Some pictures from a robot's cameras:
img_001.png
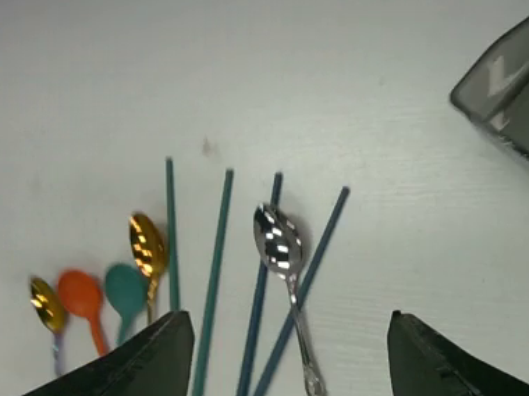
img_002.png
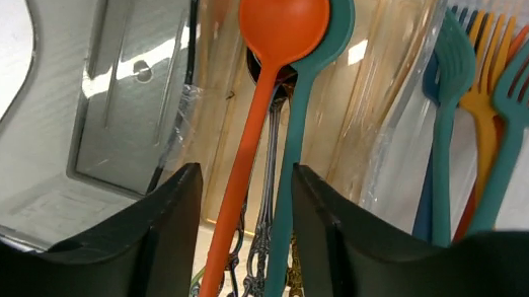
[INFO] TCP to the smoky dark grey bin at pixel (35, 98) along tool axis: 50 mm
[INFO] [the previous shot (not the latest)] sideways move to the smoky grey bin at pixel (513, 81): right: 133 mm
